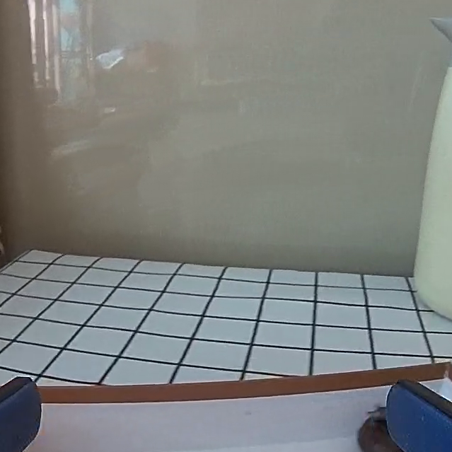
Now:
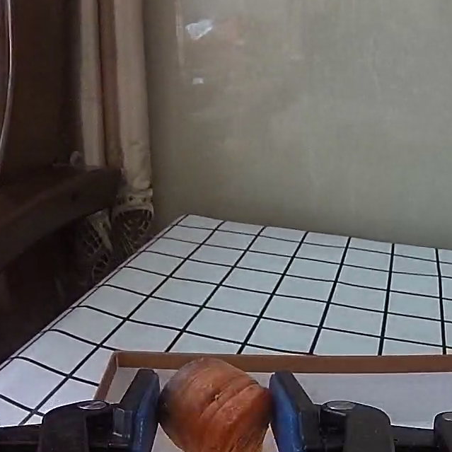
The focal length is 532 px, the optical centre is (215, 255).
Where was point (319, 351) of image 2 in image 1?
[108, 381]
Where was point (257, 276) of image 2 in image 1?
[75, 308]
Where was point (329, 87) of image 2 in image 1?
[156, 114]
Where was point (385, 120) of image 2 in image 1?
[213, 143]
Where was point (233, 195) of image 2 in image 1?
[74, 228]
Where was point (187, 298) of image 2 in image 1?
[1, 333]
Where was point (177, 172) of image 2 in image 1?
[22, 209]
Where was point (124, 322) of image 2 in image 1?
out of view
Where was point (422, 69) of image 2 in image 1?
[247, 88]
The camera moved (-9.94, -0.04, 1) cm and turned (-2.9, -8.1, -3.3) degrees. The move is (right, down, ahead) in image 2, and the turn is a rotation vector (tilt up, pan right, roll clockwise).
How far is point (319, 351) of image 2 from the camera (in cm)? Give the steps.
In image 1: (108, 381)
Lens distortion: too large to triangulate
Depth ≈ 36.1 cm
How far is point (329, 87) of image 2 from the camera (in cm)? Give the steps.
In image 1: (156, 114)
Lens distortion: too large to triangulate
Depth ≈ 54.7 cm
